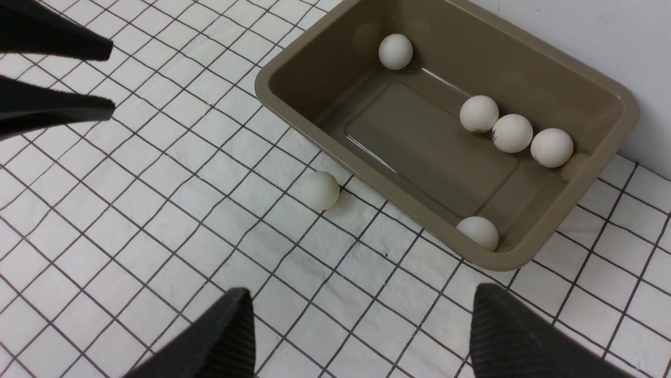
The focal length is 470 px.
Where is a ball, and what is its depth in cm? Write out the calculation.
Pixel: (394, 51)
Opposite edges: (383, 64), (408, 39)
Span in pixels = √((408 - 383)² + (64 - 39)²) = 35 px
Physical span ≈ 3.9 cm
Distance = focal length · physical span / span in pixels = 470 · 3.9 / 35 = 52.4 cm
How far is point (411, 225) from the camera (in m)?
0.48
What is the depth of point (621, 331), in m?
0.43
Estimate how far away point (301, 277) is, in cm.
46.0
